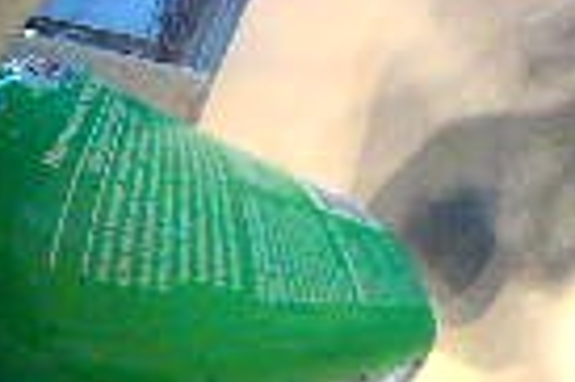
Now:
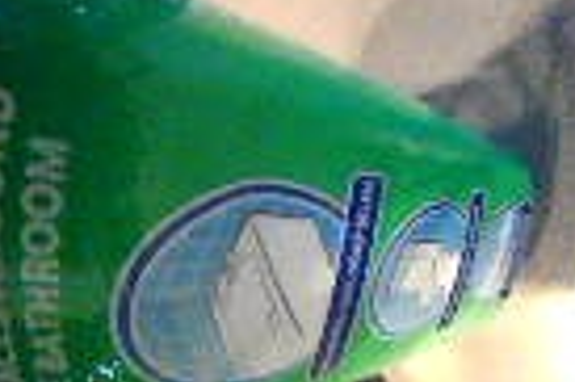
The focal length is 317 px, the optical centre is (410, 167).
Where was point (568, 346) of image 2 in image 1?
out of view
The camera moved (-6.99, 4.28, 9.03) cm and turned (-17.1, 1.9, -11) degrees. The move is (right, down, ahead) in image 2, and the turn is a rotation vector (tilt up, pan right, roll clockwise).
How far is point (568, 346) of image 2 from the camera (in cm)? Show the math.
Same point in image 1: out of view, so can't triangulate
Depth by eye ≈ 9.0 cm
